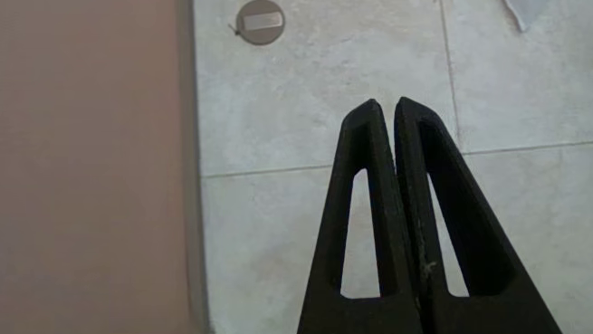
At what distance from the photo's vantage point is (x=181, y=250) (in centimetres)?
57.4

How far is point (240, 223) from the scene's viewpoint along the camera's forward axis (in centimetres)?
66.0

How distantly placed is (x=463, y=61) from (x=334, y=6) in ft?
0.550

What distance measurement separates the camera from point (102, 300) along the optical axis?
1.392ft

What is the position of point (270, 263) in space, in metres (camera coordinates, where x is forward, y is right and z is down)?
(0.652, -0.028, 0.105)

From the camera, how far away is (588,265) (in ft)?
2.094

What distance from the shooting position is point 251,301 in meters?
0.644

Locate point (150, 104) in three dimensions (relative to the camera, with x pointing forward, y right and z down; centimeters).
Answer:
(53.8, -13.0, -5.7)

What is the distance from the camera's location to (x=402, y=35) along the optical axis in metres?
0.692

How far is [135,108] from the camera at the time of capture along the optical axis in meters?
0.501

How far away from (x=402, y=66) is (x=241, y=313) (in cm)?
33.4

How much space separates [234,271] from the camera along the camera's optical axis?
25.64 inches

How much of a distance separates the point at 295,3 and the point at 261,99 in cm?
12.7

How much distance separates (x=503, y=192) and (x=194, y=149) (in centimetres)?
35.1

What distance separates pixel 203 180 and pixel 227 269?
0.335 feet

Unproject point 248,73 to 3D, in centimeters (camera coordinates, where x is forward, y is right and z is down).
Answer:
(69.2, -5.5, -11.0)

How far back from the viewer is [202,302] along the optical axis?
0.622m

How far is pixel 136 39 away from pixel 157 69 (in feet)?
0.155
